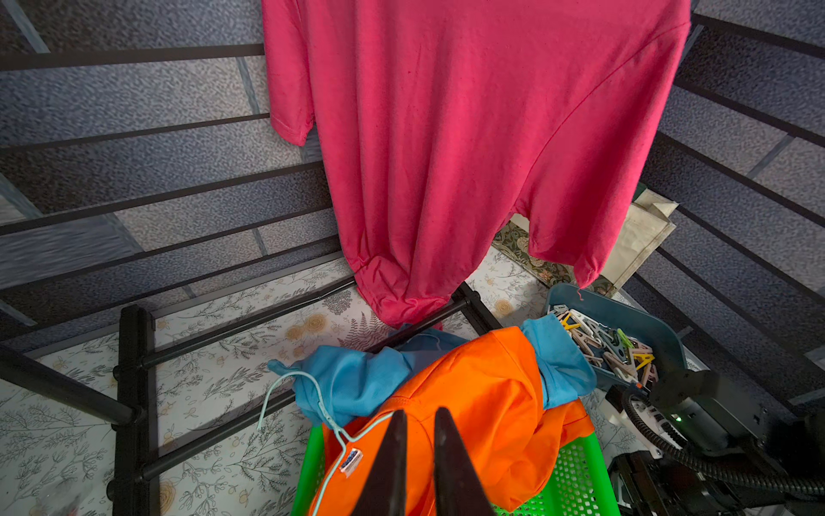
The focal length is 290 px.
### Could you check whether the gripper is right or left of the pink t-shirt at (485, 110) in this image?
left

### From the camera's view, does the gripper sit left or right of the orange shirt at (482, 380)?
left

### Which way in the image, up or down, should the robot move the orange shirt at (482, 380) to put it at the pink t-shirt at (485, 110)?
up

